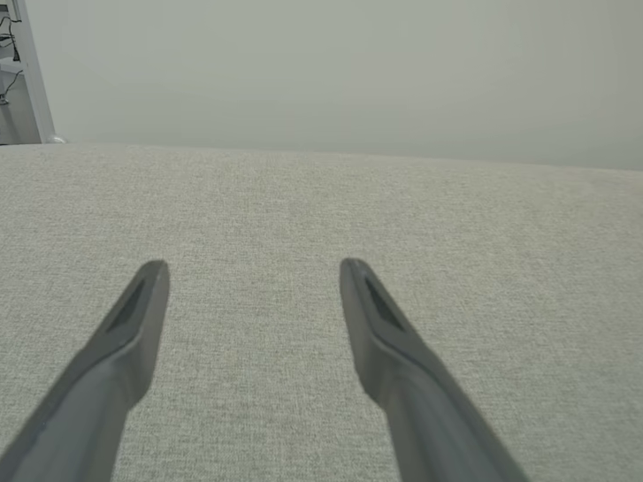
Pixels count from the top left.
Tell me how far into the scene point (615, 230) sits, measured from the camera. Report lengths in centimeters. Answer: I'd say 38.7 cm.
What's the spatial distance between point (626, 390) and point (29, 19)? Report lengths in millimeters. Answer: Estimated: 757 mm.
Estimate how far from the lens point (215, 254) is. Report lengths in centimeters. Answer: 28.6 cm from the camera.
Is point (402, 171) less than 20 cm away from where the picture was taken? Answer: nope
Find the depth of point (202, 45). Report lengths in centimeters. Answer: Maybe 58.5 cm.
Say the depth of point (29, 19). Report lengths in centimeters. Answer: I'd say 54.6 cm.
